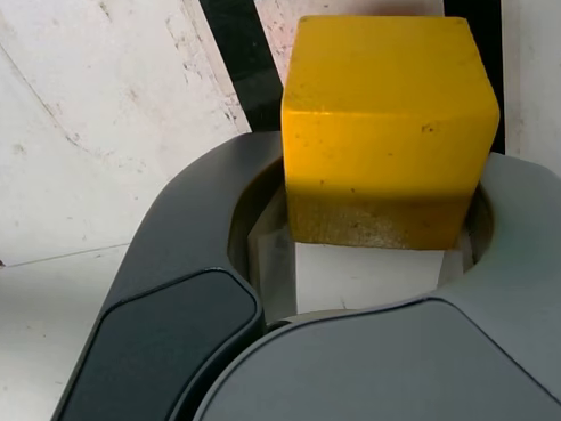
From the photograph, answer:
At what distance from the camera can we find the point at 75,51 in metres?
0.163

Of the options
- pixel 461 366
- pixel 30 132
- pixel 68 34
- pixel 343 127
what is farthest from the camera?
pixel 30 132

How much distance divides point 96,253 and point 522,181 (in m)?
0.207

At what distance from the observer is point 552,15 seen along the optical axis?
146 mm

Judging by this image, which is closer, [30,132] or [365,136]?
[365,136]

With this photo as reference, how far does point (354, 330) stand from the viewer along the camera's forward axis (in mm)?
63

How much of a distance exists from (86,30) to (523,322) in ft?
0.534

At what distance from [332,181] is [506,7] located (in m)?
0.104

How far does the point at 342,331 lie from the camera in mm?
63

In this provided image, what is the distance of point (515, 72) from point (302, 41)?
0.331ft

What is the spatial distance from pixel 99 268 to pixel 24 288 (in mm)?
53

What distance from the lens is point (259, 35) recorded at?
0.156 meters

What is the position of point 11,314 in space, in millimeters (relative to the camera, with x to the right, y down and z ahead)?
(-164, 63, 272)

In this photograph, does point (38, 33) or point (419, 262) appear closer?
point (38, 33)

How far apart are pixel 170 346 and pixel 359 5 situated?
128 millimetres

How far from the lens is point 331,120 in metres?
0.083

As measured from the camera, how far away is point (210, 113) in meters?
0.177

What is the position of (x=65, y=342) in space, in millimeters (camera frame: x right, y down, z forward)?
(-139, 85, 289)

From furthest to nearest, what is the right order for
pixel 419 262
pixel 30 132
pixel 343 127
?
1. pixel 419 262
2. pixel 30 132
3. pixel 343 127

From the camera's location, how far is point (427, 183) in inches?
3.49

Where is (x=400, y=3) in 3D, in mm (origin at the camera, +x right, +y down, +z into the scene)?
(40, -69, 147)

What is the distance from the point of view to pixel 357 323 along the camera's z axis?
6.4cm

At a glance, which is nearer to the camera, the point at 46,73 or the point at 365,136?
the point at 365,136
